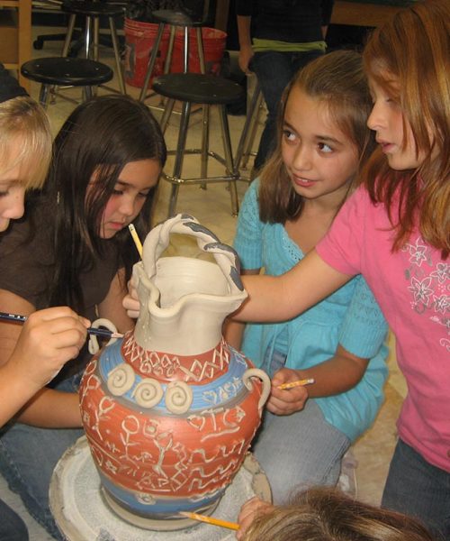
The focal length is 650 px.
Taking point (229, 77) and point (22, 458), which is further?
point (229, 77)

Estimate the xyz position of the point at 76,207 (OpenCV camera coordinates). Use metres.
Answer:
(-0.29, -0.12, 1.26)

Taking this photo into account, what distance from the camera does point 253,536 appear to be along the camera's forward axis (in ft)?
2.28

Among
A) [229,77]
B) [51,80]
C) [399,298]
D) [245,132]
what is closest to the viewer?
[399,298]

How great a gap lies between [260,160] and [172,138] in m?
0.87

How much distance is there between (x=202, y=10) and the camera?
4477 millimetres

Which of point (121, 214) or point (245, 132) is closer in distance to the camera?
point (121, 214)

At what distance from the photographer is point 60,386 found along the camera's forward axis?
1.41 metres

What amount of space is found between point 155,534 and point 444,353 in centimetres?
56

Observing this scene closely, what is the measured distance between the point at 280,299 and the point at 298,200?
0.31m

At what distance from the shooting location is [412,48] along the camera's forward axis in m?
0.95

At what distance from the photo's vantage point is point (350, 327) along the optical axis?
4.28 feet

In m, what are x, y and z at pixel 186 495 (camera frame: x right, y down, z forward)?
(-0.05, 0.31, 0.89)

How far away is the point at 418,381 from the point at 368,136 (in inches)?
19.4

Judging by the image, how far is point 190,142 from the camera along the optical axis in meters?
3.65

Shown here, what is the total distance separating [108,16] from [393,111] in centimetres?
301

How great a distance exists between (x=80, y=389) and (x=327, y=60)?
84 centimetres

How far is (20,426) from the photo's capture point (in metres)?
1.30

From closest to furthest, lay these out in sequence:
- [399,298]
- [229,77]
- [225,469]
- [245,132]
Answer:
[225,469], [399,298], [245,132], [229,77]

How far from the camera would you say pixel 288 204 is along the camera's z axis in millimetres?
1436

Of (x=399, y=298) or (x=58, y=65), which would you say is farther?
(x=58, y=65)

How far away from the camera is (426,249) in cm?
109

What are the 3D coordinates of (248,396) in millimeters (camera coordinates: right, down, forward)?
(33, 173, 887)
